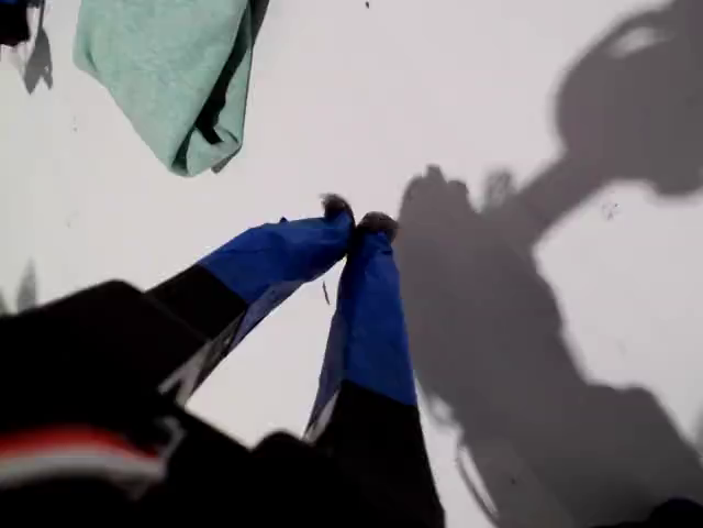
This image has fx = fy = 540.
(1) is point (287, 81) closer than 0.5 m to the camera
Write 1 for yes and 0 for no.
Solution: 1
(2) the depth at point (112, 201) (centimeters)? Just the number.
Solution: 38.3
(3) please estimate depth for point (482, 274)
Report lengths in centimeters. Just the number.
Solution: 20.4
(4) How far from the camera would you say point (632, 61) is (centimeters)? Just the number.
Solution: 16.9
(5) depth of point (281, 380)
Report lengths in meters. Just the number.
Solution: 0.294
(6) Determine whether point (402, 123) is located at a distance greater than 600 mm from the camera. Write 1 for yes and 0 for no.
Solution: 0
